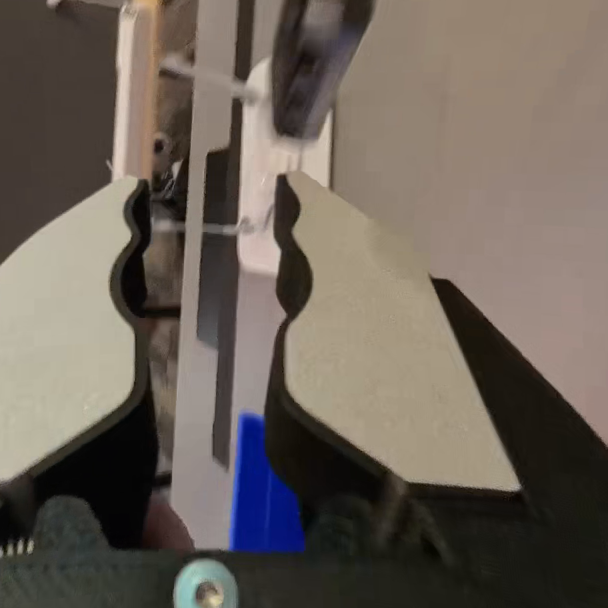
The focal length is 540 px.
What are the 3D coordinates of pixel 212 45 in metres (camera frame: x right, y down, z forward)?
(-0.126, -0.348, 0.664)

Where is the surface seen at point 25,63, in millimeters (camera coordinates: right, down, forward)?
(-248, -212, 413)

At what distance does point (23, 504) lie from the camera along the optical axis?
6.1cm

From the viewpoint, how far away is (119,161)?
38.6 cm

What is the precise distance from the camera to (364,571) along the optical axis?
0.057m

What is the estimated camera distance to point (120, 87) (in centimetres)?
38.0

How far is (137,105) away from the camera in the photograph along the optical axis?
0.389 m

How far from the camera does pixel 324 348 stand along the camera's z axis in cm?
8.3

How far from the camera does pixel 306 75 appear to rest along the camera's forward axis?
12.0 cm

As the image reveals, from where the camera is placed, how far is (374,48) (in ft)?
1.340

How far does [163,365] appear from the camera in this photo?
2900 millimetres
